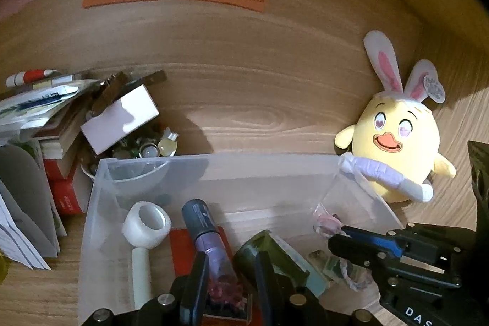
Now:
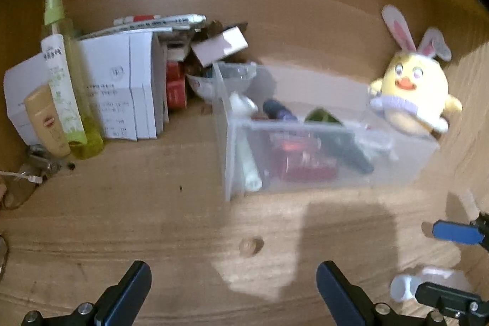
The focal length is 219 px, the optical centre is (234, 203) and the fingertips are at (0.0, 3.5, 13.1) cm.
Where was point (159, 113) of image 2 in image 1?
[51, 230]
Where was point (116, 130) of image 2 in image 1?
[12, 255]
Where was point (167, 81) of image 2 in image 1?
[52, 186]
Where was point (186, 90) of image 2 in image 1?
[82, 187]
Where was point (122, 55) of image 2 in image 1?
out of view
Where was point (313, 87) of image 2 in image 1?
[255, 174]
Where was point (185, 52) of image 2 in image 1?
[67, 141]
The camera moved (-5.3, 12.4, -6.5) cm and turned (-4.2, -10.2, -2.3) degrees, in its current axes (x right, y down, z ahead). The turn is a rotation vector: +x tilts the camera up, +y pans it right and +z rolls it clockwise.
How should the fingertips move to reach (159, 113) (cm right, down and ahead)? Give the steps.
Match in image 1: (51, 230)
Lens distortion: too large to triangulate
Estimated depth ≈ 24.1 cm
Right of the camera ≈ -9.1 cm
Down from the camera ≈ -11.0 cm
Offset = (right, down, depth) − fingertips = (-9.1, -11.0, 24.1) − (0.0, 3.5, 13.1) = (-9.1, -14.5, 11.0) cm
Between the fingers? no
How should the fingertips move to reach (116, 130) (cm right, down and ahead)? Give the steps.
Match in image 1: (12, 255)
Lens distortion: too large to triangulate
Estimated depth ≈ 23.2 cm
Right of the camera ≈ -14.6 cm
Down from the camera ≈ -9.1 cm
Offset = (right, down, depth) − fingertips = (-14.6, -9.1, 23.2) − (0.0, 3.5, 13.1) = (-14.6, -12.6, 10.1) cm
Between the fingers? no
